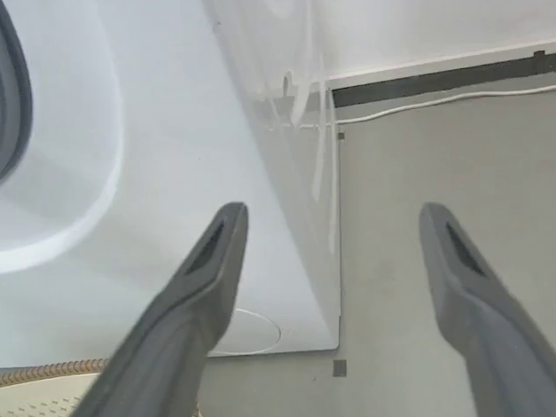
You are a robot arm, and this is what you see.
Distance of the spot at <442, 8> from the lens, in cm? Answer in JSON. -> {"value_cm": 71.1}
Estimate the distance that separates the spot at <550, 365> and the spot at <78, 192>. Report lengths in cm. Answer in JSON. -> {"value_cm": 37.4}
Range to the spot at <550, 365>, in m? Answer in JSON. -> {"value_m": 0.065}
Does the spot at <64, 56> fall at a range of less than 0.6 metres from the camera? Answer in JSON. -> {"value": true}
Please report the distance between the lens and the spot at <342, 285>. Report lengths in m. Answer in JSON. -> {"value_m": 0.602}
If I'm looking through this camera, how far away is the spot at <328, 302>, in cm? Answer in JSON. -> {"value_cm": 47.0}
